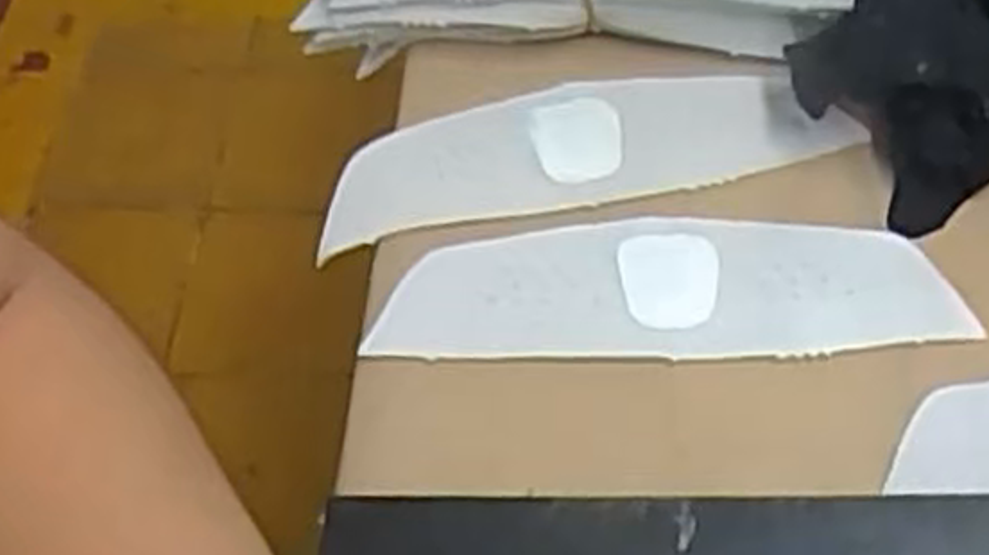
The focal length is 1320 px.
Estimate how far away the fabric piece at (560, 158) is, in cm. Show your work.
Opposite edges: (321, 227), (854, 120)
Real span: about 20.1 cm
Span in pixels = sqrt((854 - 321)^2 + (227 - 120)^2) = 544 px
Distance = focal length * real span / span in pixels = 1320 * 20.1 / 544 = 48.8 cm
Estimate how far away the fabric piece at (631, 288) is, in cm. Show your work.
Opposite edges: (371, 324), (982, 324)
Real span: about 20.6 cm
Span in pixels = 982 - 371 = 611 px
Distance = focal length * real span / span in pixels = 1320 * 20.6 / 611 = 44.5 cm
